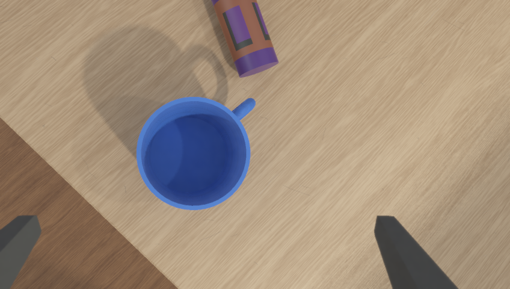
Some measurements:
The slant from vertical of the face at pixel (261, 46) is 79 deg.
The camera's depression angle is 76 deg.
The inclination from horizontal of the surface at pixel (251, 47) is 16 deg.
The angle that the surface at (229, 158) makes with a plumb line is 9 deg.
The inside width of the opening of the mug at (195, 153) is 0.086 metres.
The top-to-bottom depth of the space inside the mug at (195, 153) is 0.070 metres.
